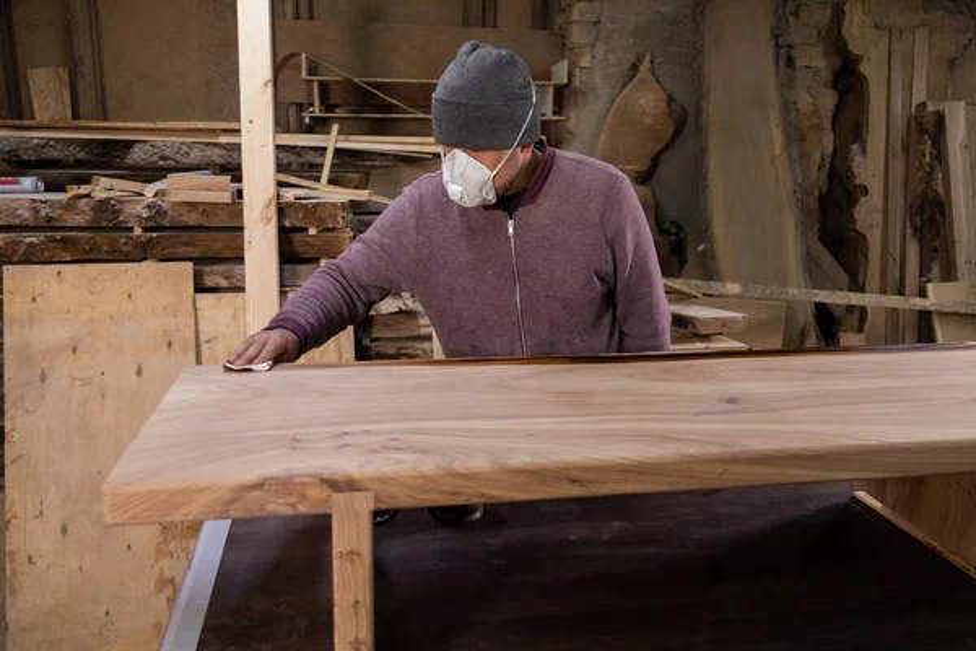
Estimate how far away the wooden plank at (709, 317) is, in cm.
373.6
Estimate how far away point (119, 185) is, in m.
3.350
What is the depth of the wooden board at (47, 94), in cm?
486.7
